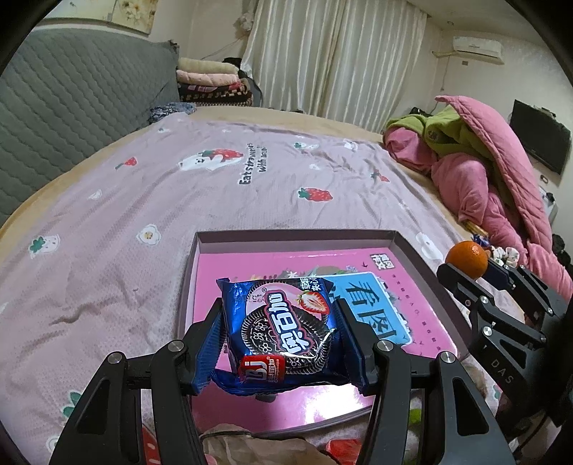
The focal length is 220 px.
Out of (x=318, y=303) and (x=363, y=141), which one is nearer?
(x=318, y=303)

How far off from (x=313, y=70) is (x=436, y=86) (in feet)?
6.04

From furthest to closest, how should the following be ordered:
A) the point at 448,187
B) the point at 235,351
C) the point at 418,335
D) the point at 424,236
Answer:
the point at 448,187 → the point at 424,236 → the point at 418,335 → the point at 235,351

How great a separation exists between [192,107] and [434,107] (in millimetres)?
3166

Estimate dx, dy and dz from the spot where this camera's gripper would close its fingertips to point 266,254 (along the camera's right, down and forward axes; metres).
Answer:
(-0.021, -0.023, 0.155)

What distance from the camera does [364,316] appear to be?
0.740 feet

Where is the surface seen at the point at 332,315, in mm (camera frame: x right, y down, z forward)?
(23, 33, 99)

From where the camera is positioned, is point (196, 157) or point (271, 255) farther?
point (196, 157)

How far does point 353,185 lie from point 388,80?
9.009 feet

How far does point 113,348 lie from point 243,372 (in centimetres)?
17.4

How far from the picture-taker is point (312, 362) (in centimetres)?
8.1

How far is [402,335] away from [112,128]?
110.4cm

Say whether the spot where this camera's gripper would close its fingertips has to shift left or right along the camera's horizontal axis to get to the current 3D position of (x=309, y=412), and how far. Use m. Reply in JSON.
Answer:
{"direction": "right", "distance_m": 0.022}

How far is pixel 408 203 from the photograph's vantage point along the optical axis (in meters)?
0.49

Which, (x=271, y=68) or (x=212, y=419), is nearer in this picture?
(x=212, y=419)

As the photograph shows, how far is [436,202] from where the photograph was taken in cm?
57.2

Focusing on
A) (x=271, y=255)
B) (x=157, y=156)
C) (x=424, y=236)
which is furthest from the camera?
(x=157, y=156)

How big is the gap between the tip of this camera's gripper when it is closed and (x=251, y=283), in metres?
0.03

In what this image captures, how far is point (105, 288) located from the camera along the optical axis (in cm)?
19.2

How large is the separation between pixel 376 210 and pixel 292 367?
42.3 cm

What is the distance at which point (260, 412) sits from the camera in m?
0.14

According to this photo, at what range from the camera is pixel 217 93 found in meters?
1.39

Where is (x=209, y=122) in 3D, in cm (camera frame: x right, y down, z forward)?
(-29.5, -49.2, 75.7)

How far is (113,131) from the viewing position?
0.62 metres

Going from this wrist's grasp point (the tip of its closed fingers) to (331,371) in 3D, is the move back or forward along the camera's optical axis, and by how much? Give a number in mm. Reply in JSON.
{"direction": "back", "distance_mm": 47}

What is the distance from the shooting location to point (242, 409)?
0.14 metres

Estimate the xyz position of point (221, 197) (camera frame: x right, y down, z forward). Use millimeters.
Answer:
(-109, -83, 374)
